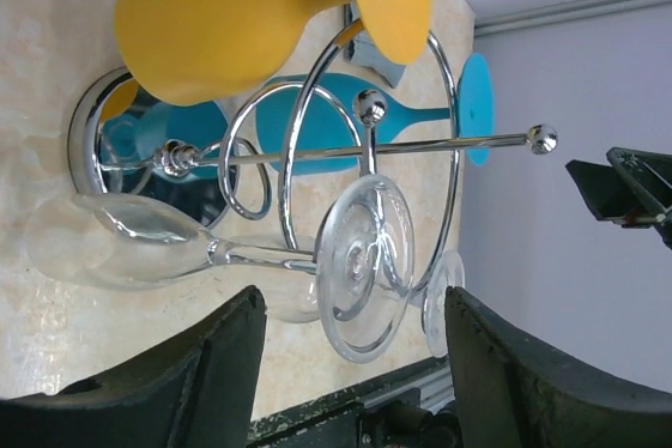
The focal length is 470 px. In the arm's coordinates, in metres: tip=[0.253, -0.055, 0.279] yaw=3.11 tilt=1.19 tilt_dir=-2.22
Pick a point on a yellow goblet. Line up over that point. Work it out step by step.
Yellow goblet: pixel (209, 25)
Going straight down, the gripper lands at: (332, 294)
Offset right in the picture ≈ 0.034 m, ignoring height (the point only appears left of the landing spot because of the viewpoint)
Offset up in the picture ≈ 0.129 m
Picture right, in the arm's axes = (cos(yaw), sin(yaw)) = (cos(3.11), sin(3.11)) = (-1.000, 0.032)
Picture up, in the arm's axes = (-sin(yaw), cos(yaw)) = (-0.032, -1.000)
Move = offset right × picture right + offset up × picture up = 0.034 × (-1.000, 0.032) + 0.129 × (-0.032, -1.000) = (-0.038, -0.128) m
Target = tip + move = (0.253, -0.055) + (-0.038, -0.128) = (0.215, -0.183) m
Length of the move = √((-0.038)² + (-0.128)²) = 0.134 m
Lined up already (within 0.02 m)? 0.134 ≥ 0.02, so no
